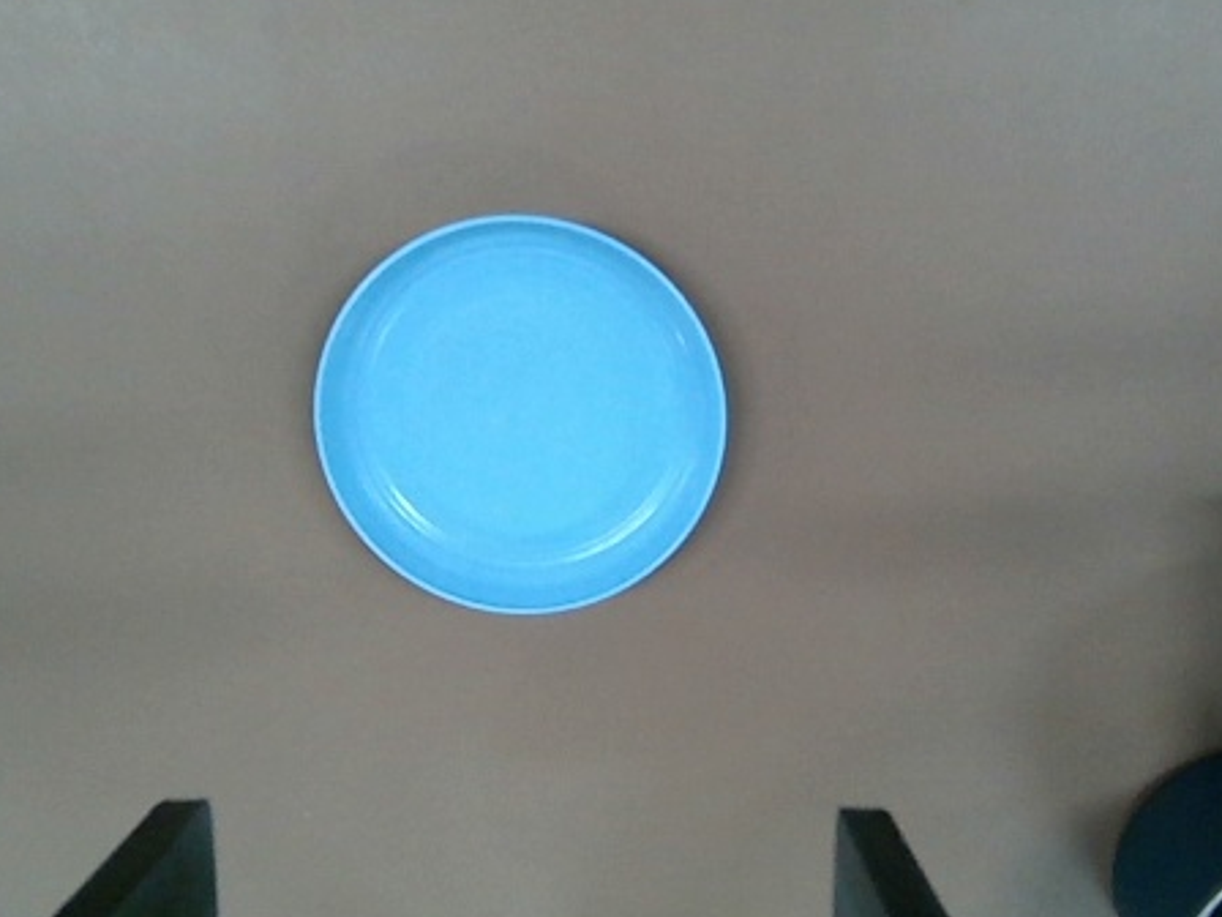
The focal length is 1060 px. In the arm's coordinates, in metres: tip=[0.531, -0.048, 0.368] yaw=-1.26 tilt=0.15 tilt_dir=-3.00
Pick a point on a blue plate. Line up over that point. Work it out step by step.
Blue plate: pixel (522, 388)
Spot straight below the gripper: (592, 374)
Gap right in the picture: about -0.035 m
Gap up in the picture: about -0.008 m
Picture right, in the arm's axes = (cos(yaw), sin(yaw)) = (cos(-1.26), sin(-1.26)) = (0.306, -0.952)
Picture up, in the arm's axes = (-sin(yaw), cos(yaw)) = (0.952, 0.306)
Move = gap right * picture right + gap up * picture up = -0.035 * (0.306, -0.952) + (-0.008) * (0.952, 0.306) = (-0.018, 0.031) m
New position = tip + move = (0.531, -0.048) + (-0.018, 0.031) = (0.513, -0.017) m
Length of the move = sqrt((-0.018)^2 + 0.031^2) = 0.036 m
Lined up already (within 0.02 m)? 0.036 >= 0.02, so no
